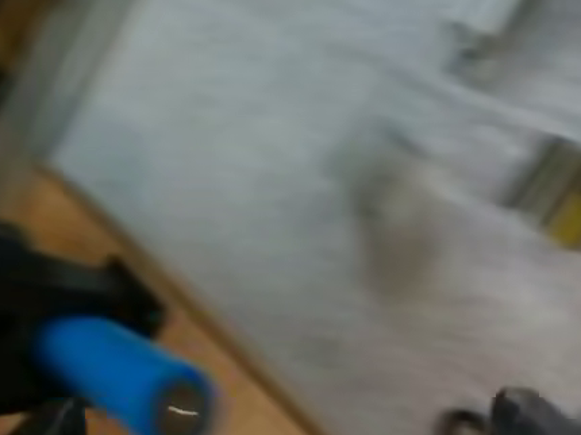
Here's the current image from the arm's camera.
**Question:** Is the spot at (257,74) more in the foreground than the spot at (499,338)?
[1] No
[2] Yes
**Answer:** 1

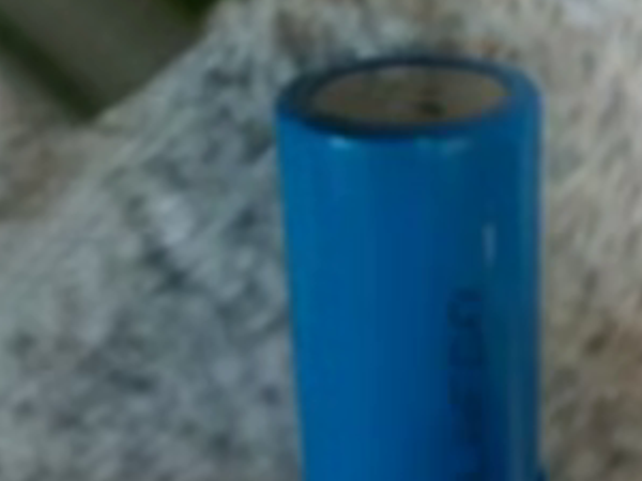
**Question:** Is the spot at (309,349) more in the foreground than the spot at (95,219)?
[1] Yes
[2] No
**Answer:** 1

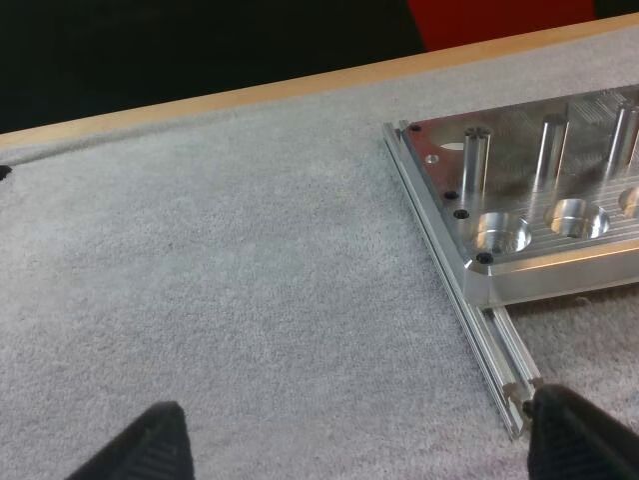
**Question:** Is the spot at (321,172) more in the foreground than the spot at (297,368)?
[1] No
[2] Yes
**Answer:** 1

